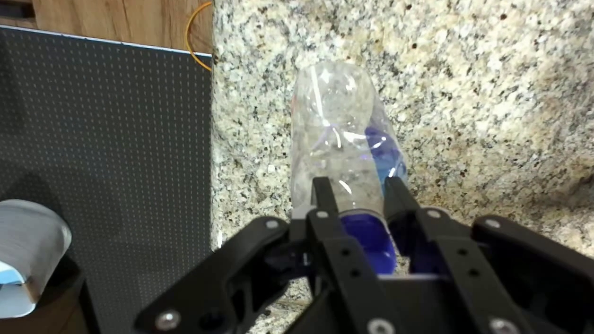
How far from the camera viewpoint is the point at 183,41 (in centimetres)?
113.9

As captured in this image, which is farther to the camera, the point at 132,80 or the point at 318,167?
the point at 132,80

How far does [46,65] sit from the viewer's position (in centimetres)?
118.1

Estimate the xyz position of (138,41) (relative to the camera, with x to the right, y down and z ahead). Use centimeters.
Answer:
(-51.9, -41.2, 114.2)

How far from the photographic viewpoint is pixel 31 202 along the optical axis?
1484 mm

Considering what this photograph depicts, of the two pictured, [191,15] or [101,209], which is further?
[101,209]

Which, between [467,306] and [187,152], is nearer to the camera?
[467,306]

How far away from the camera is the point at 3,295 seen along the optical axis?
1397 mm

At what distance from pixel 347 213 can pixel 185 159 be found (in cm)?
130.6

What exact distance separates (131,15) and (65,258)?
4.048 ft

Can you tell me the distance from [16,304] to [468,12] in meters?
1.78

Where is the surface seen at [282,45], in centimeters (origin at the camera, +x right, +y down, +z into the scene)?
(-1.3, -10.9, 31.0)

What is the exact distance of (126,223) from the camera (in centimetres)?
154.9

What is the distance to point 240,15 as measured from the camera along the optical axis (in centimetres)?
29.7

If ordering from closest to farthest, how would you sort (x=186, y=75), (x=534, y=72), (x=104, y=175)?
(x=534, y=72), (x=186, y=75), (x=104, y=175)

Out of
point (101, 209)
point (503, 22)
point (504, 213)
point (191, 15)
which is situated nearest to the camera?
point (503, 22)

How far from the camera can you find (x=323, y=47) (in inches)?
12.22

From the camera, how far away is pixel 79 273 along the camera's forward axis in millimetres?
1721

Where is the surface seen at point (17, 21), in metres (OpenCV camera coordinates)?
(-0.893, -0.465, 1.113)

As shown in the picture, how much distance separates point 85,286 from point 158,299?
6.804ft

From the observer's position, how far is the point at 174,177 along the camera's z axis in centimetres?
141.7

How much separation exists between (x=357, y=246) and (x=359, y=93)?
0.399 feet

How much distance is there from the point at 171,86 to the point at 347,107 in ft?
3.77
